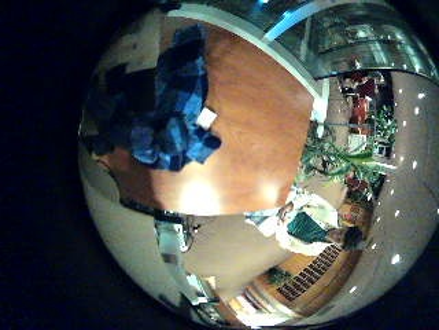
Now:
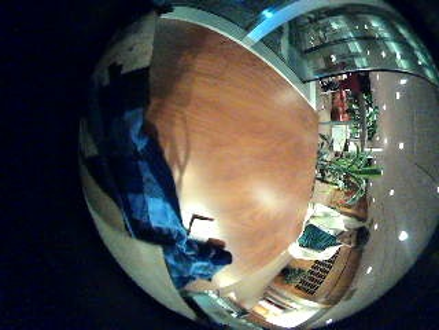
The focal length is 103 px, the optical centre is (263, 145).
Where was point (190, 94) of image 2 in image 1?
[223, 61]
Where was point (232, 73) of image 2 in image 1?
[243, 56]
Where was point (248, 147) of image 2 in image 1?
[246, 91]
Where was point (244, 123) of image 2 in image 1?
[246, 79]
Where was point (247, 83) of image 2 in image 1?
[251, 62]
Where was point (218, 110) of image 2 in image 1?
[234, 70]
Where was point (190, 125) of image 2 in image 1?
[220, 73]
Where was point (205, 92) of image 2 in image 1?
[229, 62]
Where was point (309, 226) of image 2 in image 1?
[301, 213]
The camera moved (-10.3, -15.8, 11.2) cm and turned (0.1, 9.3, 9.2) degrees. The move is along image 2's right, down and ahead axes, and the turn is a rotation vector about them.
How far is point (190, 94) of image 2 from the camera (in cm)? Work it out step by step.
In image 1: (223, 61)
Lens distortion: too large to triangulate
Depth by eye ≈ 10.3 cm
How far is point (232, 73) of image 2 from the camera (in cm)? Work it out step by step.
In image 1: (243, 56)
Lens distortion: too large to triangulate
Depth by eye ≈ 14.0 cm
